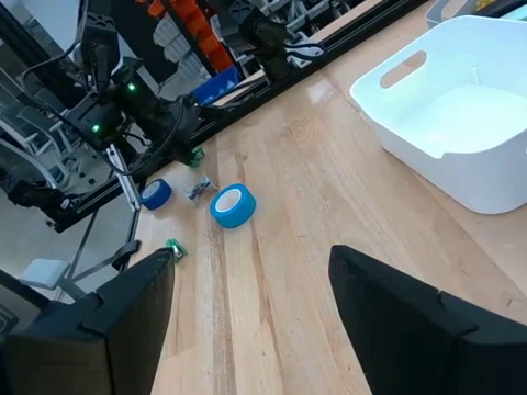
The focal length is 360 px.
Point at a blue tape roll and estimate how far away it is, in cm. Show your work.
Position in the image: (233, 204)
Edges: (217, 220), (250, 192)
Apparent size = sqrt((250 - 217)^2 + (220 - 192)^2) = 43 px
Physical size: about 5.8 cm
Depth = focal length * physical size / apparent size = 360 * 5.8 / 43 = 48.6 cm
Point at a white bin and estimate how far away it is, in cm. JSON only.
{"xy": [464, 116], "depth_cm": 37.8}
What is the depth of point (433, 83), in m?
0.41
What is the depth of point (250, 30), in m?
0.62
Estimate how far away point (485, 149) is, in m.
0.25
